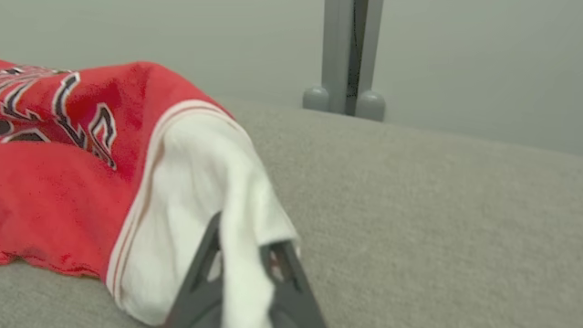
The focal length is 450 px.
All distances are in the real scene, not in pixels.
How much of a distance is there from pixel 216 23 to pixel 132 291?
1.805 ft

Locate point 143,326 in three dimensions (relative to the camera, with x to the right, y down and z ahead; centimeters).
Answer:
(-6.3, 6.9, 18.2)

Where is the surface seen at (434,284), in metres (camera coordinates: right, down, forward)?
(0.065, 0.055, 0.206)

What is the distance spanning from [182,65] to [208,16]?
0.296 ft

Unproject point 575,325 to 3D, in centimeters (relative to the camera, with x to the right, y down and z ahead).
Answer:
(11.8, 6.7, 19.0)

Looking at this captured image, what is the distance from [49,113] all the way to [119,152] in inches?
2.23

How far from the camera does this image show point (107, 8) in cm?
69.4

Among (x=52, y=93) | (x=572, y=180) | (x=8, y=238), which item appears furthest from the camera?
(x=572, y=180)

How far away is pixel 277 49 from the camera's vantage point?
64.7cm

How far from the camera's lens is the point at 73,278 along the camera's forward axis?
0.663 feet

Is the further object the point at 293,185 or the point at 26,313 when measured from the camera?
the point at 293,185

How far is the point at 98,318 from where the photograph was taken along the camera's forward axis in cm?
18.4

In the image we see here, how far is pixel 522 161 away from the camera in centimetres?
30.9

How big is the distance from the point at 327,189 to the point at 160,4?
517 millimetres

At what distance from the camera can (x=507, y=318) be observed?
0.627 ft

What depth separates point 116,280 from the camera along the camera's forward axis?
0.175 meters

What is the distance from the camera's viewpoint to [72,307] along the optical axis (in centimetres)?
18.9

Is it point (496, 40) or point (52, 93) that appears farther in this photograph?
point (496, 40)

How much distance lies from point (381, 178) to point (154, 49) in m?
0.542

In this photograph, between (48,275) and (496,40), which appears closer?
(48,275)

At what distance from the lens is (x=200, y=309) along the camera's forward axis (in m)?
0.073

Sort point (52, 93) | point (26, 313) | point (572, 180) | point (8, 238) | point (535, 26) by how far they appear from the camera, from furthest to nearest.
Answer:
point (535, 26) → point (572, 180) → point (52, 93) → point (8, 238) → point (26, 313)

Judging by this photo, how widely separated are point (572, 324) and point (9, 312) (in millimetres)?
243
